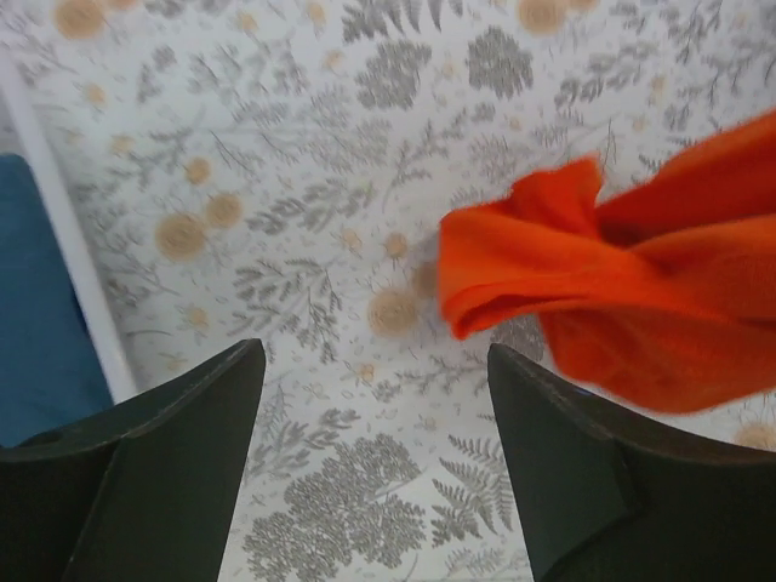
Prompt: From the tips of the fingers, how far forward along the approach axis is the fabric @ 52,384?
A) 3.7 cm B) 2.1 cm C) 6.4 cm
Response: C

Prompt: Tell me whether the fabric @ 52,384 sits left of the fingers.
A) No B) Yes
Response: B

